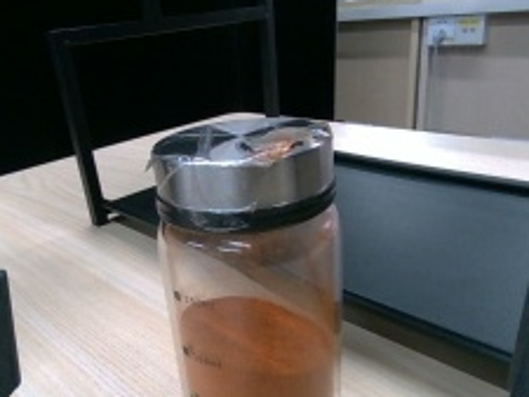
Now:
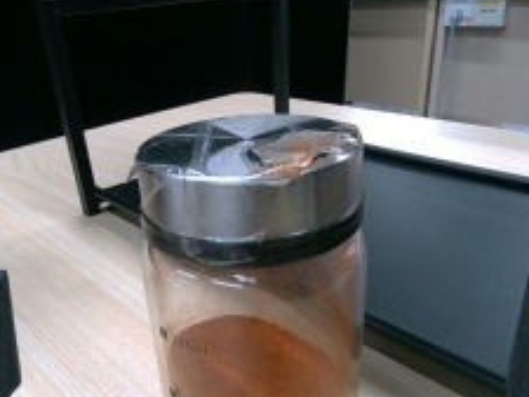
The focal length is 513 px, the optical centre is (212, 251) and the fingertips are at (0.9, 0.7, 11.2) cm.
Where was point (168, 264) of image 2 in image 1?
[179, 238]
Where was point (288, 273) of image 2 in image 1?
[276, 239]
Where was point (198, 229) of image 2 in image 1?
[204, 203]
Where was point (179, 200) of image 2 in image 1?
[189, 182]
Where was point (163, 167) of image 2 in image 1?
[175, 157]
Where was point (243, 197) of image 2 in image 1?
[239, 176]
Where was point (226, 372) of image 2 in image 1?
[229, 326]
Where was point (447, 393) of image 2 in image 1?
[423, 358]
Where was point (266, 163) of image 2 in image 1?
[256, 150]
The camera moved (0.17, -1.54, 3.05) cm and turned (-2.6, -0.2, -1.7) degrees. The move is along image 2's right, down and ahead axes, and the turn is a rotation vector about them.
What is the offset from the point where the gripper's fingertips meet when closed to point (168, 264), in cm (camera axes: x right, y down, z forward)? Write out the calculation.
Same point in image 1: (179, 238)
Lens distortion: small
With the camera's turn undone = (179, 238) rotated by (2.6, 0.2, 1.7) degrees = (181, 214)
Parallax in y = 214 - 264 = -50 px
Pixels from centre = 214 - 251 = -37 px
Depth = (focal length · move down - pixels from centre · move ahead) / parallax = (513 · (-1.54) - (-37) · 3.05) / (-50) = (-790.02 - (-112.85)) / (-50) = -677.17 / (-50) = 13.5 cm
Right of the camera = (x - centre x) · depth / focal length = (168 - 212) · 13.5 / 513 = -1.2 cm
Down from the camera = (y - centre y) · depth / focal length = (264 - 251) · 13.5 / 513 = 0.3 cm
Offset = (right, down, depth) - fingertips = (-1.2, 0.3, 13.5) - (0.9, 0.7, 11.2) = (-2.1, -0.4, 2.3) cm
Would closing now pinch that exact spot? no
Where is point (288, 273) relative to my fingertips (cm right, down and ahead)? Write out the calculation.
Same point in image 1: (276, 239)
Lens distortion: small
With the camera's turn undone = (276, 239) rotated by (2.6, 0.2, 1.7) degrees = (279, 218)
Parallax in y = 218 - 273 = -55 px
Pixels from centre = 218 - 251 = -33 px
Depth = (focal length · move down - pixels from centre · move ahead) / parallax = (513 · (-1.54) - (-33) · 3.05) / (-55) = (-790.02 - (-100.65)) / (-55) = -689.37 / (-55) = 12.5 cm
Right of the camera = (x - centre x) · depth / focal length = (288 - 212) · 12.5 / 513 = 1.9 cm
Down from the camera = (y - centre y) · depth / focal length = (273 - 251) · 12.5 / 513 = 0.5 cm
Offset = (right, down, depth) - fingertips = (1.9, 0.5, 12.5) - (0.9, 0.7, 11.2) = (1.0, -0.2, 1.3) cm
Would closing now pinch that exact spot? maybe
